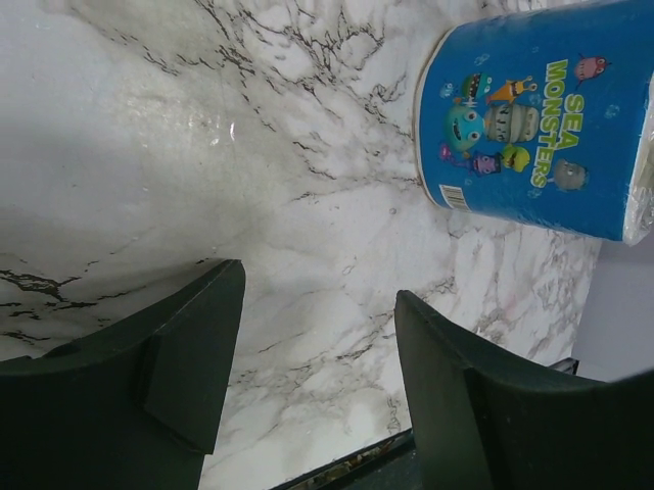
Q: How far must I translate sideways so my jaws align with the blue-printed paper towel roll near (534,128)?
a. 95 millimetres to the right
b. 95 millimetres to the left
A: a
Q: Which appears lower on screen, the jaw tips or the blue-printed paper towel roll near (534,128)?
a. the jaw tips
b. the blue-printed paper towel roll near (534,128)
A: a
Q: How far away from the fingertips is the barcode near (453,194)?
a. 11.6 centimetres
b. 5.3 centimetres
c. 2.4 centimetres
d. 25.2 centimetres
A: a
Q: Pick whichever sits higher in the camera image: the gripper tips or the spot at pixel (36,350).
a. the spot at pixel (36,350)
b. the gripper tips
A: b
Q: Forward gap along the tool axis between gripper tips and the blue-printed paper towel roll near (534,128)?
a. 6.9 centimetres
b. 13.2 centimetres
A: a
